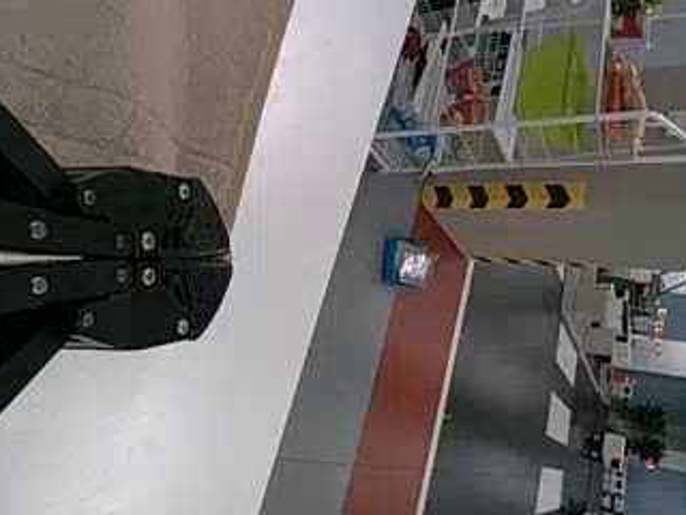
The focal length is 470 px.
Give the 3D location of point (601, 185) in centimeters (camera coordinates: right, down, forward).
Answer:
(113.1, -31.5, 193.3)

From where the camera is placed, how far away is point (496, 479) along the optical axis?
154.85 inches

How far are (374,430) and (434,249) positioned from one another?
103.4 centimetres

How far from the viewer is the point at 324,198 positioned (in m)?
0.481

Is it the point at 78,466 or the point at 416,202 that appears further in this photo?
the point at 416,202

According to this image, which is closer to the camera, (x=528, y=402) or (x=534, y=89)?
(x=534, y=89)

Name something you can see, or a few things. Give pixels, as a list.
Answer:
- towel (140, 84)

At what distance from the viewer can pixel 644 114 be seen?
1235 mm

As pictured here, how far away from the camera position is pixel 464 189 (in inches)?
90.17

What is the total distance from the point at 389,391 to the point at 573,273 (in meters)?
4.974

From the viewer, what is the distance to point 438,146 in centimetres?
182.6

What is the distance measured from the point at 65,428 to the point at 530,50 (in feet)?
5.732

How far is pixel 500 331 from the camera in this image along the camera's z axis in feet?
12.477

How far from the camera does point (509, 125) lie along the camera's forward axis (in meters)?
1.451

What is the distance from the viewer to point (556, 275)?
5.681 meters

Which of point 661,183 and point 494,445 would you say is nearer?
point 661,183

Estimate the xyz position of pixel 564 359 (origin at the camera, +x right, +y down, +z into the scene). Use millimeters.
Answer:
(3264, 1499, 6557)

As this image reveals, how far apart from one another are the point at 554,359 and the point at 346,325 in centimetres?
484.5
